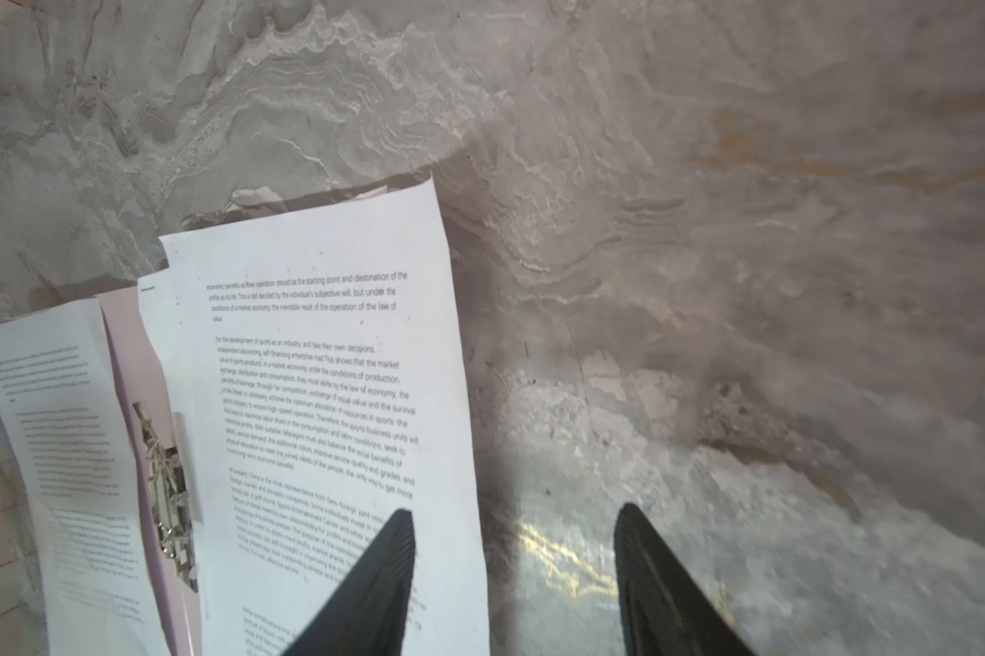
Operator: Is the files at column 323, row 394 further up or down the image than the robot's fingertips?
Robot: Up.
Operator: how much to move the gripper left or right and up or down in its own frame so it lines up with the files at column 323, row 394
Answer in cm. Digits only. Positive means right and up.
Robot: (-8.5, -2.2)
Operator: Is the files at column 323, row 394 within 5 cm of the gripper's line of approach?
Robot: No.
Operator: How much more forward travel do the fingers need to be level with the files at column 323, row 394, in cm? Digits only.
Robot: 8.1
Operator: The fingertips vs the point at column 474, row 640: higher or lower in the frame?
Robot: Higher.
